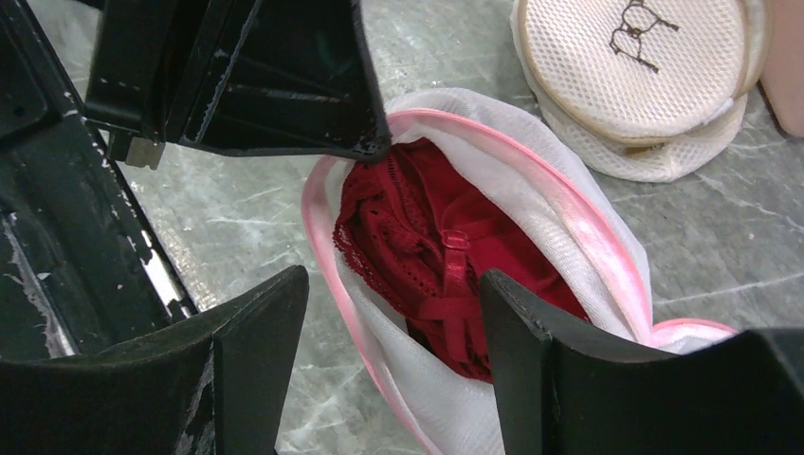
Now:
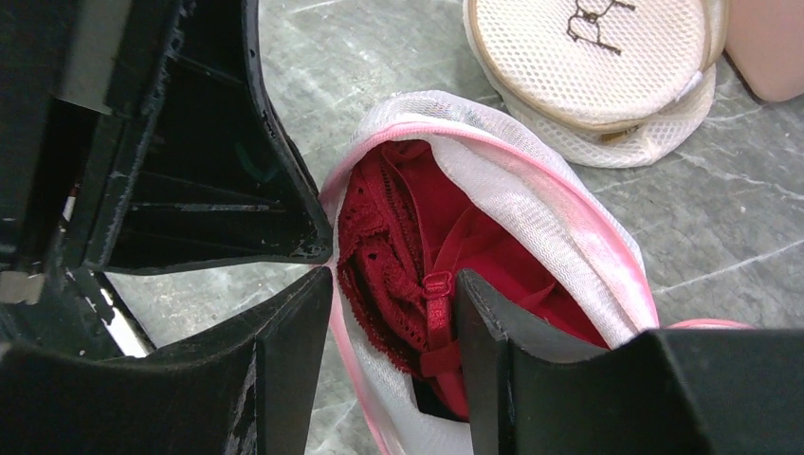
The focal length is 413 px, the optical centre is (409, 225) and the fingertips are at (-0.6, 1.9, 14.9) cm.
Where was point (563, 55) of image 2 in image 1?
[603, 66]
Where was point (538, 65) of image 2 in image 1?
[577, 73]
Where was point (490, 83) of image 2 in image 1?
[528, 84]
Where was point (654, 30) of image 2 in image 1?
[694, 53]
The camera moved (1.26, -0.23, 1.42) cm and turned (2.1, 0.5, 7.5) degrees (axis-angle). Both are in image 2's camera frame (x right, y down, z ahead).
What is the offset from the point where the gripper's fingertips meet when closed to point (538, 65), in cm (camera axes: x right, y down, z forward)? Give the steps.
Match in image 1: (577, 73)
Lens distortion: small
Without the rotation = (577, 73) rotated by (-2.1, -0.5, -7.5) degrees = (551, 70)
Shift in x = 551 - 538 = 13 px
Pixels from centre = 551 - 409 = 142 px
Depth = (focal length × move right - pixels from centre × move ahead) / shift = (413 × 1.26 - 142 × 1.42) / 13 = (520.38 - 201.64) / 13 = 318.74 / 13 = 24.5 cm
Right of the camera = (x - centre x) × depth / focal length = (538 - 409) × 24.5 / 413 = 7.7 cm
Down from the camera = (y - centre y) × depth / focal length = (65 - 225) × 24.5 / 413 = -9.5 cm
Offset = (right, down, depth) - fingertips = (7.7, -9.5, 24.5) - (-0.6, 1.9, 14.9) = (8.3, -11.4, 9.6) cm
Between the fingers? no
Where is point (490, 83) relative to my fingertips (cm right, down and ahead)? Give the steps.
Match in image 1: (528, 84)
Lens distortion: small
Without the rotation = (528, 84) rotated by (-2.1, -0.5, -7.5) degrees = (505, 87)
Shift in x = 505 - 490 = 15 px
Pixels from centre = 505 - 409 = 96 px
Depth = (focal length × move right - pixels from centre × move ahead) / shift = (413 × 1.26 - 96 × 1.42) / 15 = (520.38 - 136.32) / 15 = 384.06 / 15 = 25.6 cm
Right of the camera = (x - centre x) × depth / focal length = (490 - 409) × 25.6 / 413 = 5.0 cm
Down from the camera = (y - centre y) × depth / focal length = (83 - 225) × 25.6 / 413 = -8.8 cm
Offset = (right, down, depth) - fingertips = (5.0, -8.8, 25.6) - (-0.6, 1.9, 14.9) = (5.6, -10.7, 10.7) cm
Between the fingers? no
